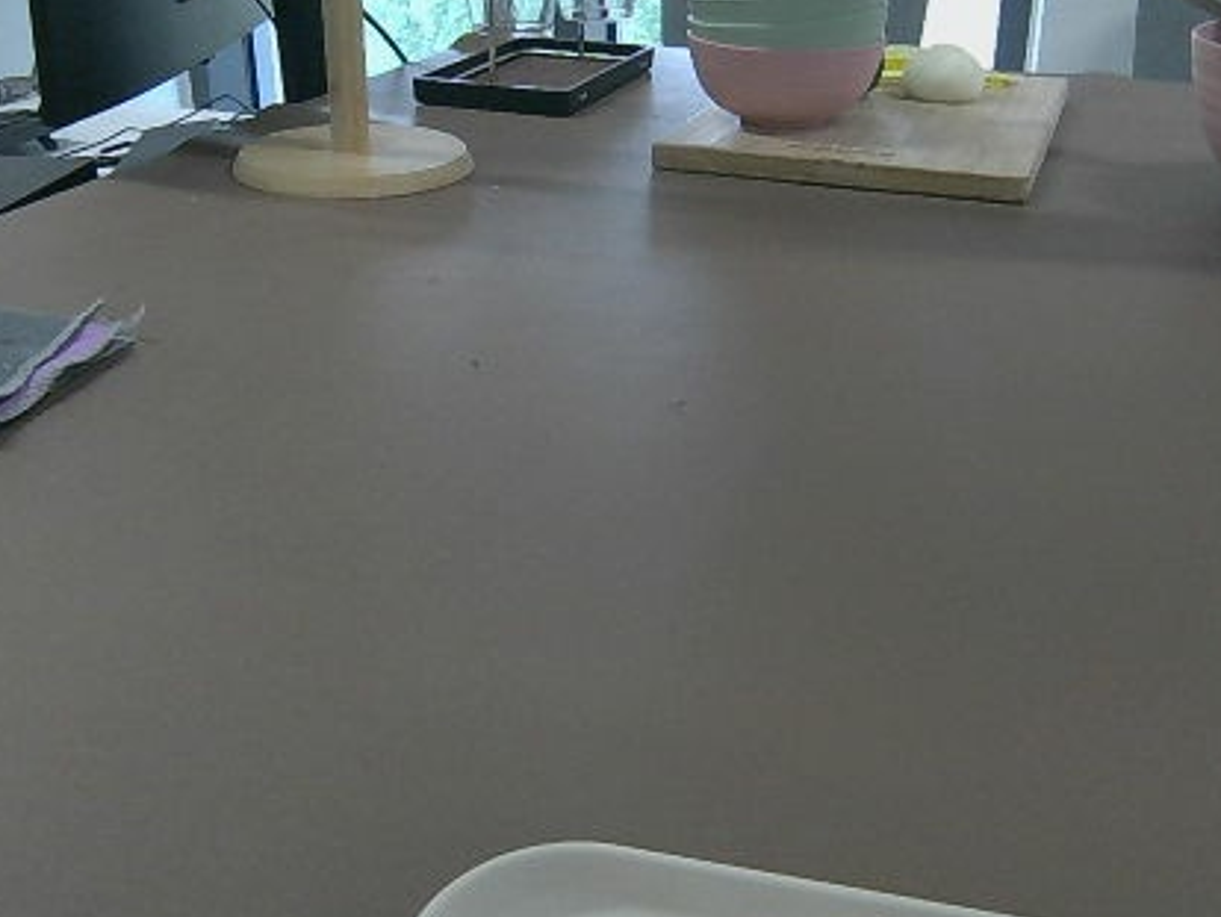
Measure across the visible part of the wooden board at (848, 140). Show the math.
Real span ≈ 25.6 cm
Edges: (656, 140), (1048, 140)
Span in the image = 1048 − 656 = 392 px
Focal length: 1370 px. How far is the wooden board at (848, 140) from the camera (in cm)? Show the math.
Depth = focal length × real span / span in the image = 1370 × 25.6 / 392 = 89.5 cm
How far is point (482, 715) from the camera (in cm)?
35.6
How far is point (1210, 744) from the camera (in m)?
0.348
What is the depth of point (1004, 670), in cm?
37.7
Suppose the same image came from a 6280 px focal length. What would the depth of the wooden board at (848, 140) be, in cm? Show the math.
Depth = focal length × real span / span in the image = 6280 × 25.6 / 392 = 410.1 cm
